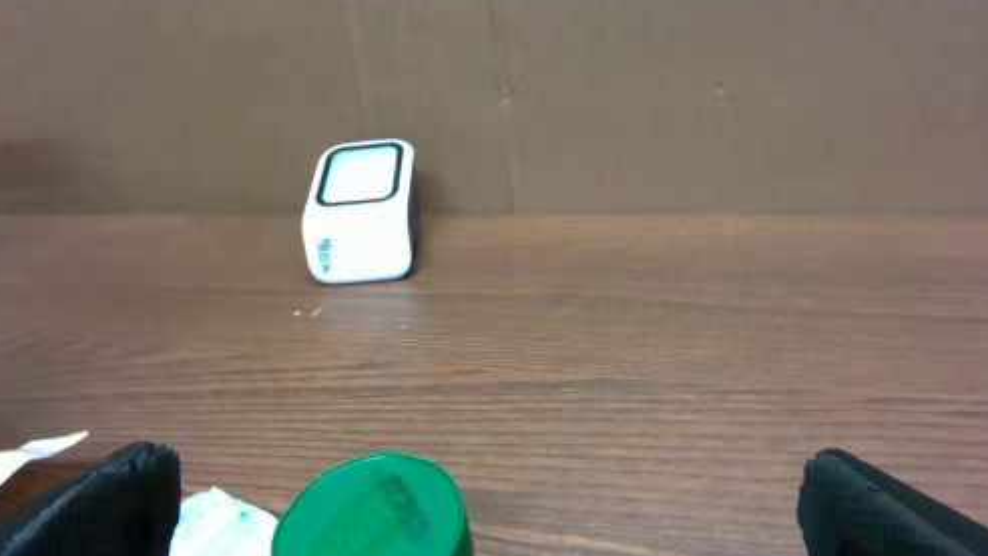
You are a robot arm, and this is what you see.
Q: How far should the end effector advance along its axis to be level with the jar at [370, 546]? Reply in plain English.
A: Roughly 7.9 cm.
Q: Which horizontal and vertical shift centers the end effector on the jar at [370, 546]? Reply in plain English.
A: Roughly 4.0 cm to the left and 10.7 cm down.
